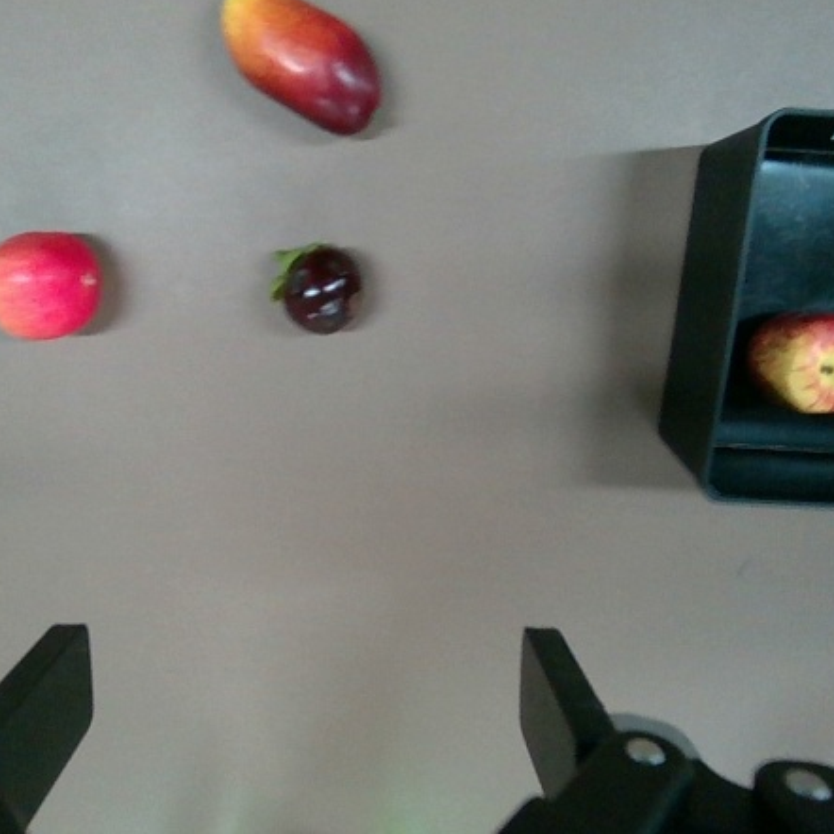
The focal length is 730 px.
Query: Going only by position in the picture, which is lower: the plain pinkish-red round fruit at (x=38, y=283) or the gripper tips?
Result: the gripper tips
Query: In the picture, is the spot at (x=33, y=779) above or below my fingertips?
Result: below
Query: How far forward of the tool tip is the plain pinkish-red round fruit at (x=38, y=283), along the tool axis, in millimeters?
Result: 332 mm
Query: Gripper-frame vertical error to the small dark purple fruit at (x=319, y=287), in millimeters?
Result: up 101 mm
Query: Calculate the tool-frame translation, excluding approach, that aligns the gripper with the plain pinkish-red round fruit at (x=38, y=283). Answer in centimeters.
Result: left 19.9 cm and up 10.4 cm
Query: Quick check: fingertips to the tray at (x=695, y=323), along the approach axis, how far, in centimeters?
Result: 35.1 cm
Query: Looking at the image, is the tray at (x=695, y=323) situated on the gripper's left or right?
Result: right
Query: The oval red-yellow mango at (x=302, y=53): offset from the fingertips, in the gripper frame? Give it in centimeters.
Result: left 2.1 cm, up 24.7 cm and forward 31.7 cm
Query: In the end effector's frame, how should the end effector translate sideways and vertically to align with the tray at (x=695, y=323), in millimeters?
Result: right 249 mm and up 77 mm
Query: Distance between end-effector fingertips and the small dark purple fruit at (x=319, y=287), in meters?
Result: 0.356 m
